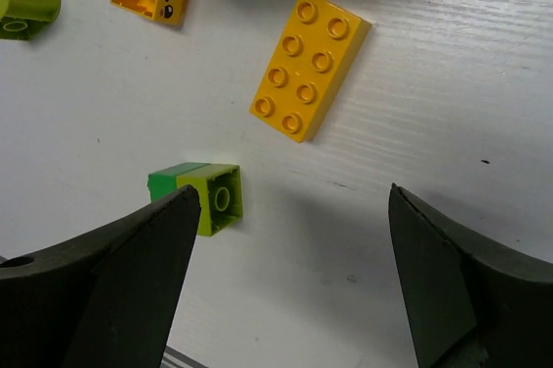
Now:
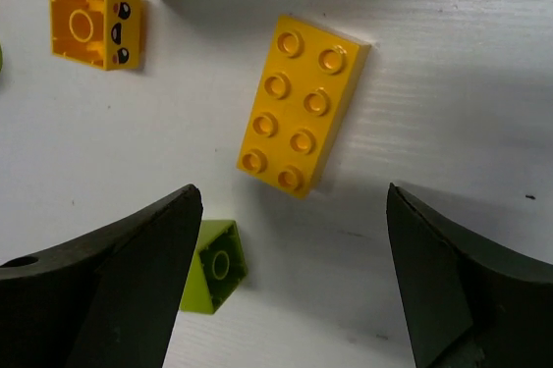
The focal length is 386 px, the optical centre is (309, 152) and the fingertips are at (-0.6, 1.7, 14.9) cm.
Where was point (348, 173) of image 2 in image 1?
[341, 130]
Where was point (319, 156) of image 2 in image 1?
[318, 107]
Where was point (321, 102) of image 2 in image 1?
[325, 61]
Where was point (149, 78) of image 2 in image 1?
[185, 36]
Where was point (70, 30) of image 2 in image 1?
out of view
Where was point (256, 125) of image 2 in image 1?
[271, 75]
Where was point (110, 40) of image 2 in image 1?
out of view
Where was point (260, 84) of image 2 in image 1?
[279, 42]
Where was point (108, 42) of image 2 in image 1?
out of view
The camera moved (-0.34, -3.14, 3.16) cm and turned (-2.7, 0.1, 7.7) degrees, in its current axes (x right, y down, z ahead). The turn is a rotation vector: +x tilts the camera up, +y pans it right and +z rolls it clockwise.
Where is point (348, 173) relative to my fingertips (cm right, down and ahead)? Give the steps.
Match in image 1: (341, 130)
Lens distortion: small
With the camera's turn undone = (341, 130) rotated by (2.7, -0.1, -7.7) degrees = (336, 108)
Parallax in y = 108 - 173 = -65 px
Pixels from centre = 108 - 152 = -44 px
Depth = (focal length * move down - pixels from centre * move ahead) / parallax = (386 * (-3.14) - (-44) * 3.16) / (-65) = (-1212.04 - (-139.04)) / (-65) = -1073 / (-65) = 16.5 cm
Right of the camera = (x - centre x) * depth / focal length = (348 - 309) * 16.5 / 386 = 1.7 cm
Down from the camera = (y - centre y) * depth / focal length = (173 - 152) * 16.5 / 386 = 0.9 cm
From the fingertips = (right, down, depth) - fingertips = (1.7, 0.9, 16.5) - (-0.6, 1.7, 14.9) = (2.3, -0.8, 1.6) cm
Between the fingers? no
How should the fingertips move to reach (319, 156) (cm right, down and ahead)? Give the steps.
Match in image 1: (318, 107)
Lens distortion: small
With the camera's turn undone = (318, 107) rotated by (2.7, -0.1, -7.7) degrees = (310, 88)
Parallax in y = 88 - 156 = -68 px
Pixels from centre = 88 - 152 = -64 px
Depth = (focal length * move down - pixels from centre * move ahead) / parallax = (386 * (-3.14) - (-64) * 3.16) / (-68) = (-1212.04 - (-202.24)) / (-68) = -1009.8 / (-68) = 14.8 cm
Right of the camera = (x - centre x) * depth / focal length = (319 - 309) * 14.8 / 386 = 0.4 cm
Down from the camera = (y - centre y) * depth / focal length = (156 - 152) * 14.8 / 386 = 0.2 cm
From the fingertips = (right, down, depth) - fingertips = (0.4, 0.2, 14.8) - (-0.6, 1.7, 14.9) = (1.0, -1.5, -0.1) cm
Between the fingers? maybe
